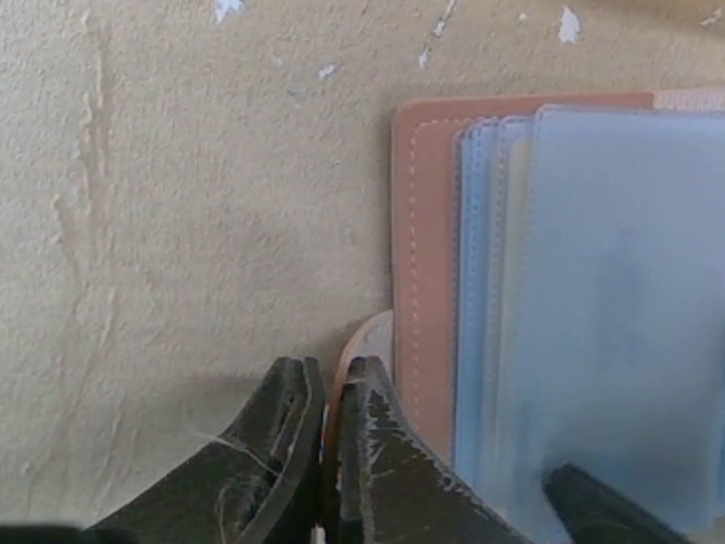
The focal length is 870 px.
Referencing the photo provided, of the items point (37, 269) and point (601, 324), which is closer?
point (37, 269)

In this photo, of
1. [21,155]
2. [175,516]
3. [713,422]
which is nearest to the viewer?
[175,516]

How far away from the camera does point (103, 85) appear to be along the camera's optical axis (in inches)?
5.94

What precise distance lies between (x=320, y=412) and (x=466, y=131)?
7.6cm

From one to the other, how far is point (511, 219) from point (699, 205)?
1.71 inches

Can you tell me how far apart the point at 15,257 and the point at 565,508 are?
0.117m

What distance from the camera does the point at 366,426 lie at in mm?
108

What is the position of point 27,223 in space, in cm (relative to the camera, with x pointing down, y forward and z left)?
(-0.9, 15.2, 5.9)

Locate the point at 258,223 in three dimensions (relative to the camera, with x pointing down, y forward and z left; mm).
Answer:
(-9, 165, 20)

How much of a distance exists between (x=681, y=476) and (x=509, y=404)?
0.048 meters

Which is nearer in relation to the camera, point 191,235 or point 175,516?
point 175,516

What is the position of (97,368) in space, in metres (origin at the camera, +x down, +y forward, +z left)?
(0.018, 0.161, 0.049)

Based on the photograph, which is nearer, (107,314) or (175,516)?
(175,516)

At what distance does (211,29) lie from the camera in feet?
0.508

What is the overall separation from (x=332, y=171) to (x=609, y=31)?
0.068m

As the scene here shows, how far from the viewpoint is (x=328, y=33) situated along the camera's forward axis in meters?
0.162

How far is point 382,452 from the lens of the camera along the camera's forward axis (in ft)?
0.322

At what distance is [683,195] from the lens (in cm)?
18.0

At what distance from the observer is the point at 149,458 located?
167mm

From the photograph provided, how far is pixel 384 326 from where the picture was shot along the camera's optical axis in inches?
6.90

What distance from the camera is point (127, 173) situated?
15.5 cm

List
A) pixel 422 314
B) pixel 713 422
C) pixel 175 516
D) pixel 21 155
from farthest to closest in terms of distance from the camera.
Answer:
pixel 713 422 → pixel 422 314 → pixel 21 155 → pixel 175 516

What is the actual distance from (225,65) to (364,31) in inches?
1.08
